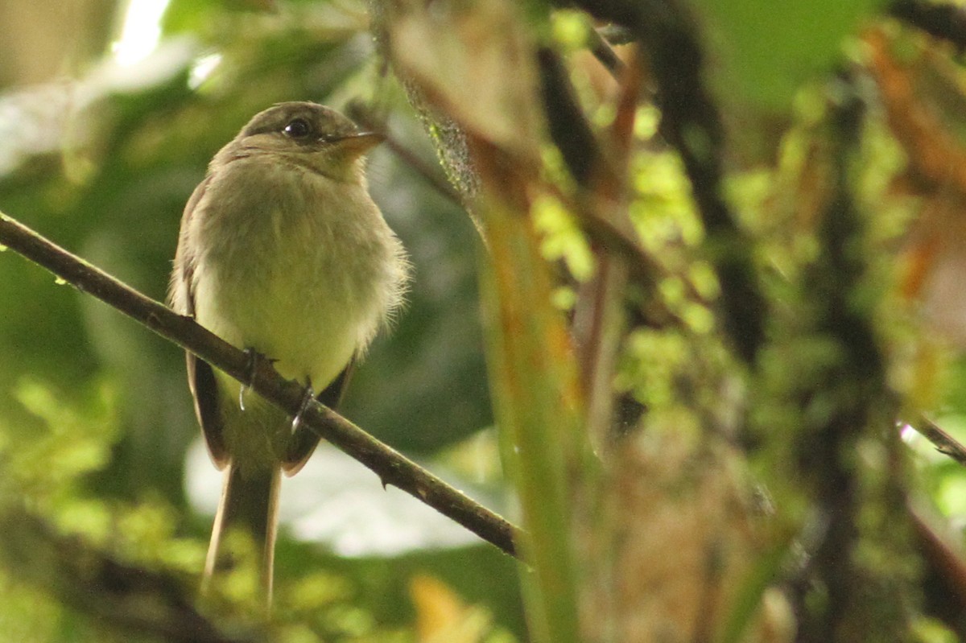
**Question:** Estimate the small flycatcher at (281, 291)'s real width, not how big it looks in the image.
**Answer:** About 5.6 cm.

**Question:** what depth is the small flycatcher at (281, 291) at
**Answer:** About 43.6 cm.

